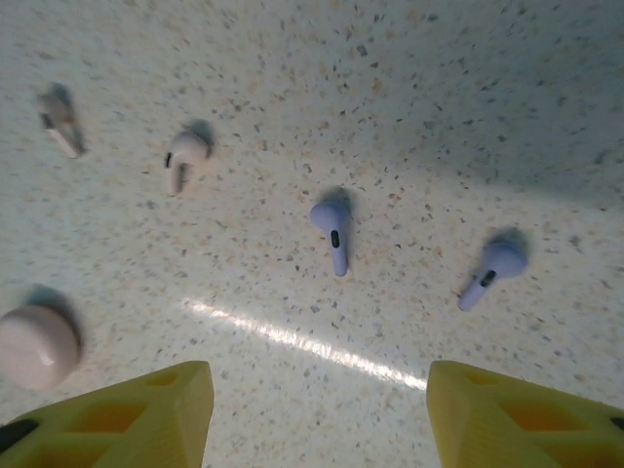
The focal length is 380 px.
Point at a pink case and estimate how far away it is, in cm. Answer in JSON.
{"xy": [34, 346], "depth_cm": 20.6}
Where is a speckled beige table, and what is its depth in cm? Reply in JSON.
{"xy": [409, 88], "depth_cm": 15.1}
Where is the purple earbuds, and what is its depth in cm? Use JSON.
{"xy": [333, 229], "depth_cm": 15.5}
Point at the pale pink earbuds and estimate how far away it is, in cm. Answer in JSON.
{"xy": [185, 151], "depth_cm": 16.9}
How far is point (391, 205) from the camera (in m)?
0.16
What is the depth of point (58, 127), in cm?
18.5
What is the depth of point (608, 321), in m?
0.15
